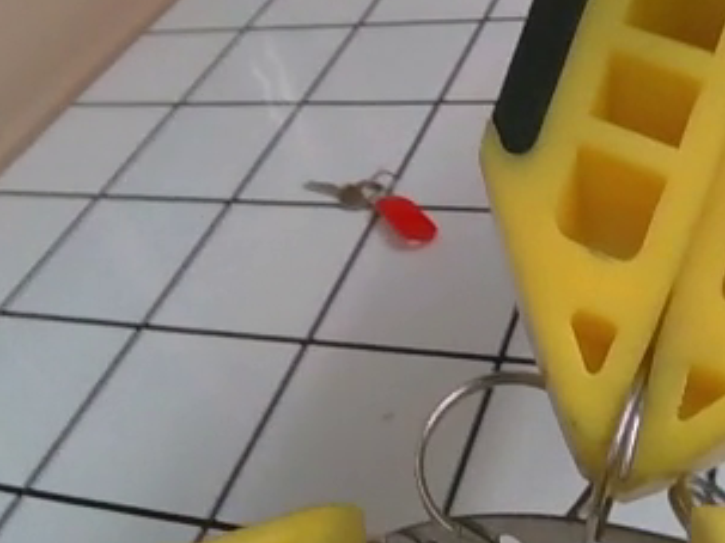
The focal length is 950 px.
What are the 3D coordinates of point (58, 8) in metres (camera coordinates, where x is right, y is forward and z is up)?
(-0.236, 0.776, 0.208)

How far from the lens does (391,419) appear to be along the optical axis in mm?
424

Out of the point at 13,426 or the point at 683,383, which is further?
the point at 13,426

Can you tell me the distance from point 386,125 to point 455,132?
0.050 m

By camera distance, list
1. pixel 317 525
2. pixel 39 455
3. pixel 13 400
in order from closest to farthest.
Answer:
pixel 317 525 → pixel 39 455 → pixel 13 400

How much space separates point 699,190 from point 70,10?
770 millimetres

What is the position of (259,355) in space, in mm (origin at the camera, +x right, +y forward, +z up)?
(-48, 479, -40)

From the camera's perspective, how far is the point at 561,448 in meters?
0.383

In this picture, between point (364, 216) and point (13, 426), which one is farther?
point (364, 216)

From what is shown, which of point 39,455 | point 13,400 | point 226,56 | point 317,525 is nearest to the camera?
point 317,525

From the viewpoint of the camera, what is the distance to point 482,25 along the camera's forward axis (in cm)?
65.3

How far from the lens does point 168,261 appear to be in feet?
1.823

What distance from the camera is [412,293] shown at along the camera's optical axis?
0.476 meters

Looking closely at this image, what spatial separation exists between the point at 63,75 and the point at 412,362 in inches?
18.40

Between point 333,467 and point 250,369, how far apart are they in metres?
0.081

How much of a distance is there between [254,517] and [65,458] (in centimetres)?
11.0

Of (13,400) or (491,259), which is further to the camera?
(13,400)

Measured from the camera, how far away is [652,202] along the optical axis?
101mm

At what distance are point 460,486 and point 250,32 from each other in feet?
1.528

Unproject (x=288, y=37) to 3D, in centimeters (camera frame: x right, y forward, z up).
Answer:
(-5.5, 72.2, 17.7)

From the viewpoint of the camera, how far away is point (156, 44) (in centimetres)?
77.4

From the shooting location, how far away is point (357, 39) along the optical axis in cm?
68.8

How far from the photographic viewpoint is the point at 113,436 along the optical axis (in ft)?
1.540
